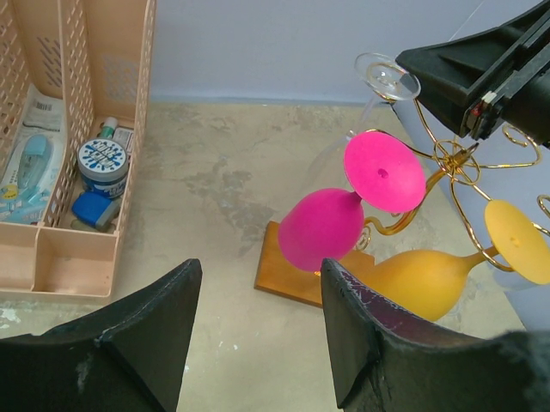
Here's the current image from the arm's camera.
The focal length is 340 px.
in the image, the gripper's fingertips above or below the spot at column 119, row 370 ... above
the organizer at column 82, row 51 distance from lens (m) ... 0.429
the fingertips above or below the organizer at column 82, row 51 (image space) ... below
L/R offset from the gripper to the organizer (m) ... 0.244 left
